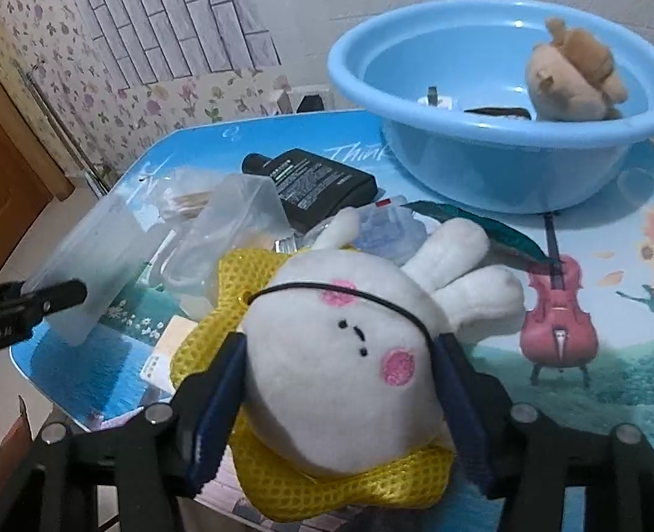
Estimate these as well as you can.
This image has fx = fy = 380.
Find a black flat bottle and give the pixel.
(x=315, y=182)
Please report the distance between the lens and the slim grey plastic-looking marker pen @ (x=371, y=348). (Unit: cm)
I'd need a view that shows the slim grey plastic-looking marker pen, and this one doesn't.
Find the depth of the surface at (x=124, y=157). (Unit: cm)
Somewhere near 135.5 cm.
Please tell me the depth of the surface at (x=336, y=153) as seen from the camera. (Unit: cm)
Maybe 32.3 cm.
